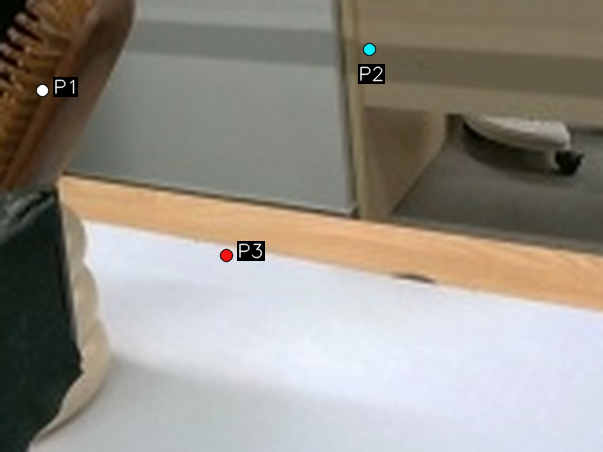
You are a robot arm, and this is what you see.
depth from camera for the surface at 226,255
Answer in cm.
54.9 centimeters or so.
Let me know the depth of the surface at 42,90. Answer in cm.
Estimated at 33.1 centimeters.
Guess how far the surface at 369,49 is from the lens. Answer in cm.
Somewhere near 159.1 centimeters.
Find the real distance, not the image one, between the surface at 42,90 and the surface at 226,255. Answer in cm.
About 23.6 centimeters.
